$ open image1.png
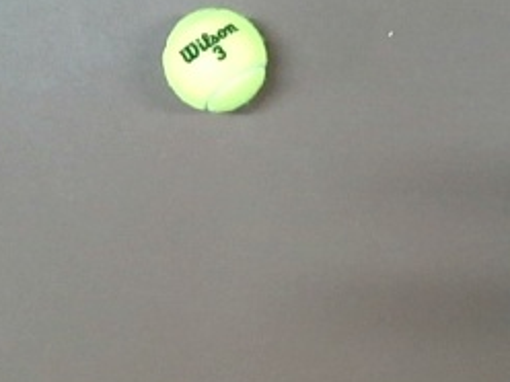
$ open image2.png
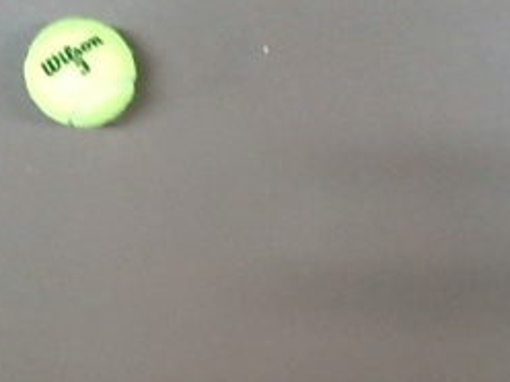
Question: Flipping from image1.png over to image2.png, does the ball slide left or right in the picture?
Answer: left

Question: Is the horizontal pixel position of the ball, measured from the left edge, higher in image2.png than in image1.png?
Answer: no

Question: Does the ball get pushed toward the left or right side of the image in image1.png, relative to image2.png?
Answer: right

